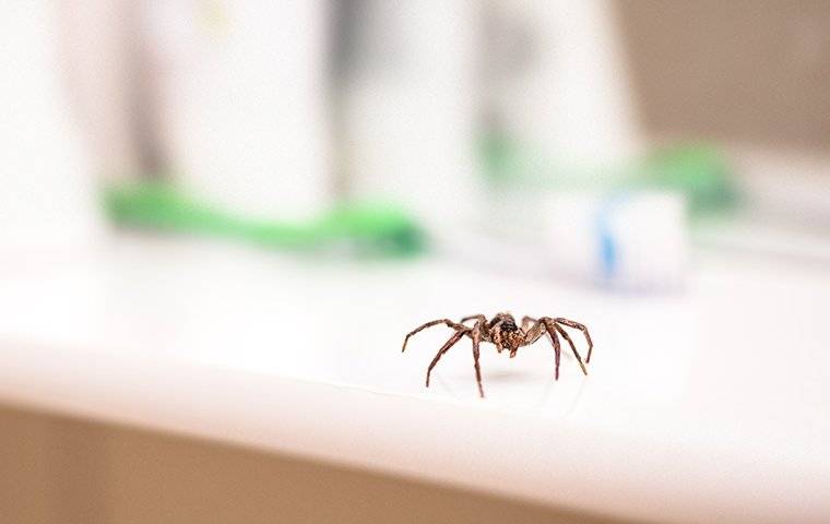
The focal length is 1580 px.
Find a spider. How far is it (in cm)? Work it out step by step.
Position in the image: (508, 337)
Opposite edges: (403, 342), (589, 337)
Apparent span = sqrt((589 - 403)^2 + (342 - 337)^2) = 186 px
True span: about 3.2 cm
Distance from the camera = focal length * true span / apparent span = 1580 * 3.2 / 186 = 27.2 cm
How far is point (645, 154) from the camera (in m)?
0.362
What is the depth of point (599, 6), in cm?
35.3
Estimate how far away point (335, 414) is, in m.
0.257
